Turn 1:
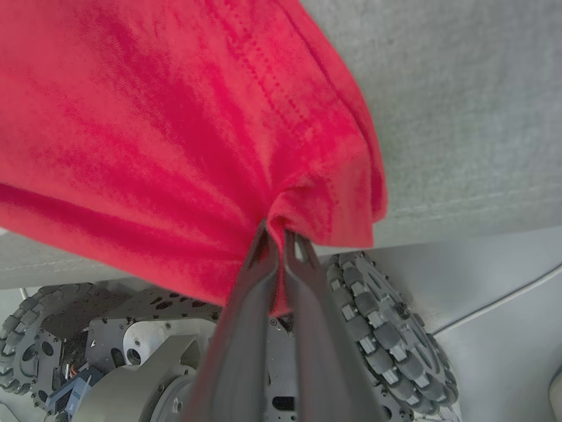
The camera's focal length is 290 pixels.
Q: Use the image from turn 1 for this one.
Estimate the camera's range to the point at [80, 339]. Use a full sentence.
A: The point at [80, 339] sits 16.8 in from the camera.
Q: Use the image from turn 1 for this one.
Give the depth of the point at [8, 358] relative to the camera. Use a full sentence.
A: The camera sees the point at [8, 358] at a depth of 15.9 in.
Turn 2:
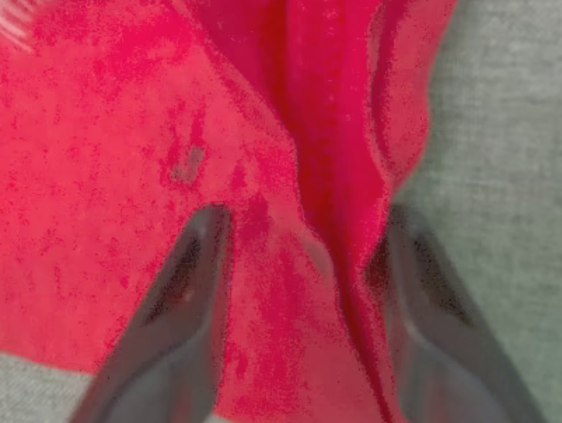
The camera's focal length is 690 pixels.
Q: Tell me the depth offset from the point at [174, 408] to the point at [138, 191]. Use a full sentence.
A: The camera's distance to the point at [138, 191] is greater than its distance to the point at [174, 408] by 1.9 in.
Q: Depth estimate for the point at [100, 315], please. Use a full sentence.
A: The distance from the camera to the point at [100, 315] is 5.1 in.
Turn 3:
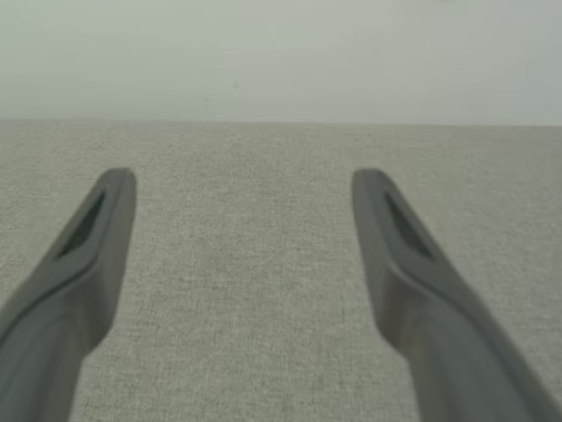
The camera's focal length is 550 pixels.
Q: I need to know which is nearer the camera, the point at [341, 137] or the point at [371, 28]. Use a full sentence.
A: Of the two, the point at [341, 137] and the point at [371, 28], the one nearest the camera is the point at [341, 137].
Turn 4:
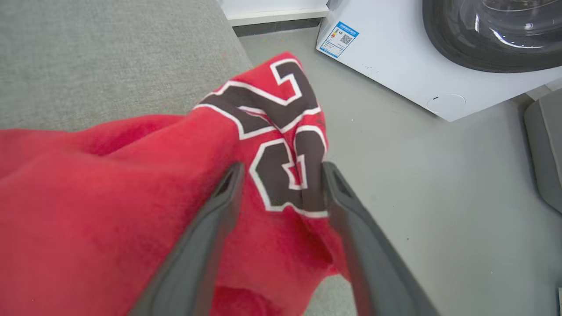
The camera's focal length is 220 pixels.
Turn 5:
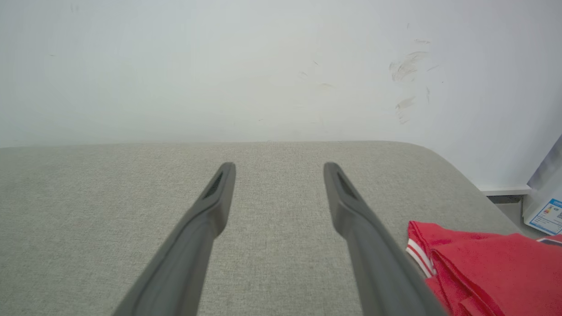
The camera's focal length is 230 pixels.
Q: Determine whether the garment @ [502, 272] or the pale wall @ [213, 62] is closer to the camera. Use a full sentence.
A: Comparing the garment @ [502, 272] with the pale wall @ [213, 62], the nearer to the camera is the garment.
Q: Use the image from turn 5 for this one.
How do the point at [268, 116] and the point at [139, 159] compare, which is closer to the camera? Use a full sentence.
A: Looking at the point at [268, 116] and the point at [139, 159], the camera sits closer to the point at [139, 159].
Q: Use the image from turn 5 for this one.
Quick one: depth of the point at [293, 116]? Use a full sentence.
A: Relative to the camera, the point at [293, 116] sits at a depth of 22.5 in.
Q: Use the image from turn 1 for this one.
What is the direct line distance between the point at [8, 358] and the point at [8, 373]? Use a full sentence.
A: The segment joining the point at [8, 358] and the point at [8, 373] has a length of 1.0 in.
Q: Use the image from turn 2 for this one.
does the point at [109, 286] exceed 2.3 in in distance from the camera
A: Yes.
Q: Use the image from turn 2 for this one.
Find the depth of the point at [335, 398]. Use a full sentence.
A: From the lens, the point at [335, 398] is about 4.8 in away.
